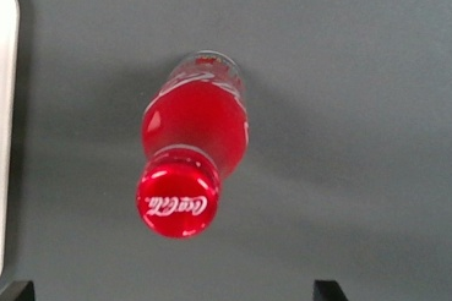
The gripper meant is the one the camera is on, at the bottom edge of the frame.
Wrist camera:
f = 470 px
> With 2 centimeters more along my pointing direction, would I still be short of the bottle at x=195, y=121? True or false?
true
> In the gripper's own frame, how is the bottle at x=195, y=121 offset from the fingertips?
0.8 centimeters to the right / 5.0 centimeters up / 4.6 centimeters forward
